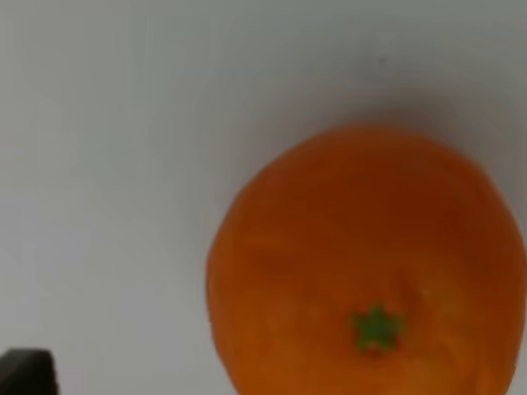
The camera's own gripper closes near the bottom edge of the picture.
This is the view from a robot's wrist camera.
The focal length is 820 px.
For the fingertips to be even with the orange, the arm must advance 5 cm.
